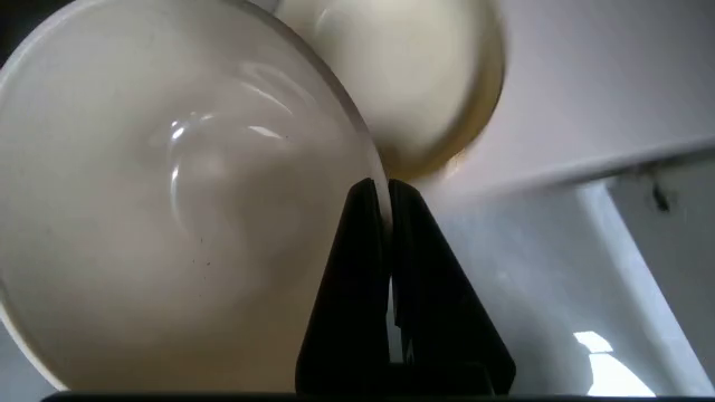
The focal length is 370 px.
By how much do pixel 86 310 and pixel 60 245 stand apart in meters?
0.033

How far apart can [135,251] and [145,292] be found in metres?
0.021

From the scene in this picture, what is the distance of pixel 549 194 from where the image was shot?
0.558 m

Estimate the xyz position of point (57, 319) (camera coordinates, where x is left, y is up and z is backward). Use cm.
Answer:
(13.3, -5.4, -16.2)

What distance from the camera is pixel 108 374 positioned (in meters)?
0.160

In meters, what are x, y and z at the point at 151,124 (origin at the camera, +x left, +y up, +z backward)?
(0.101, 0.037, -0.181)

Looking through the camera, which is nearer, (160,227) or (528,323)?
(160,227)

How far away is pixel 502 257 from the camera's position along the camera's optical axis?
0.573 metres

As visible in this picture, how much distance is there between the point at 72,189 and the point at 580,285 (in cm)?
60.9

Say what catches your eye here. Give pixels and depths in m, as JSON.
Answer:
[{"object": "bowl", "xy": [179, 201], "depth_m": 0.192}]

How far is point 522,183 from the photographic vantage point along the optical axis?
1.505 ft

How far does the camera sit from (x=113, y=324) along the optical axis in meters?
0.172

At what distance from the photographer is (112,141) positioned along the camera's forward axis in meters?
0.176

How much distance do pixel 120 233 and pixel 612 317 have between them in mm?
619

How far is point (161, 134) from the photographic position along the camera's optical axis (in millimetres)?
184

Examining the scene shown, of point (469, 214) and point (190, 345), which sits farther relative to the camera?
point (469, 214)

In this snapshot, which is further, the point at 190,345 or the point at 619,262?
the point at 619,262

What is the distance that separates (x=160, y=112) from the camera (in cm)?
17.9
